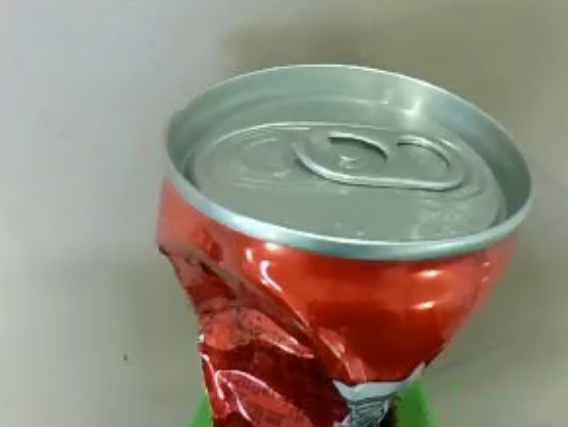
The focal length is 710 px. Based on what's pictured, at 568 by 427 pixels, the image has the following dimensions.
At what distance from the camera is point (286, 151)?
10.3cm

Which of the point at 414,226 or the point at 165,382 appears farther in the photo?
the point at 165,382

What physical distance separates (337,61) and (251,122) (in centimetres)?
2.4

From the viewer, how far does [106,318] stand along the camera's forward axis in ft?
0.49

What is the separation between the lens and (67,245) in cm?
14.1

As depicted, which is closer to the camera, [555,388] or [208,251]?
[208,251]

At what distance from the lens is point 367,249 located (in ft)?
0.29

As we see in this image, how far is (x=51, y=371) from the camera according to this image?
6.21 inches

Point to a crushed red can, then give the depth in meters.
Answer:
[324, 320], 0.094 meters

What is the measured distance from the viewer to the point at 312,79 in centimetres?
11.3

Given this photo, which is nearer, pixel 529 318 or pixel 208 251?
pixel 208 251

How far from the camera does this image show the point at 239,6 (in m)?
0.12

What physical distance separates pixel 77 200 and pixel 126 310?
0.03m

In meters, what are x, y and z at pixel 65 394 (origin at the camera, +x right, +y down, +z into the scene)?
(-0.053, 0.044, 0.162)

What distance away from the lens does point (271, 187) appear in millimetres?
97

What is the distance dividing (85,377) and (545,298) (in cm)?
10.7

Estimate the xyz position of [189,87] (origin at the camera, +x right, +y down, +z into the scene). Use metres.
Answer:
(-0.017, -0.022, 0.124)
